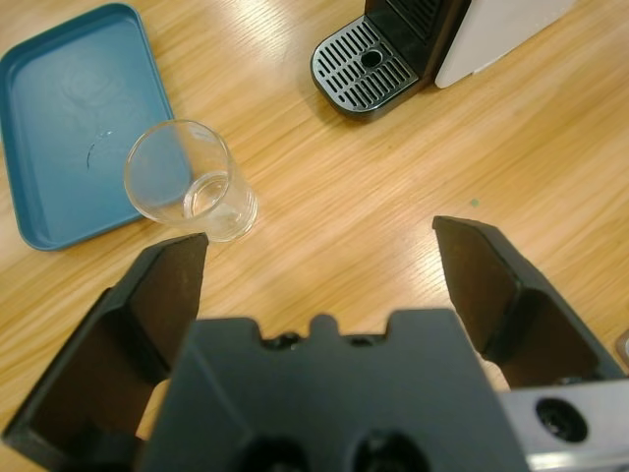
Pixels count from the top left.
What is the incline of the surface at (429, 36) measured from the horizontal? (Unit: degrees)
89 degrees
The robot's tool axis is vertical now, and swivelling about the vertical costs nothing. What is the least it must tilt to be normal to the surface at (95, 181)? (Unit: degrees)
0 degrees
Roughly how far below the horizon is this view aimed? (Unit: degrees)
78 degrees
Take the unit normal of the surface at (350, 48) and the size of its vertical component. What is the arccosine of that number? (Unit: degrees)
1 degree
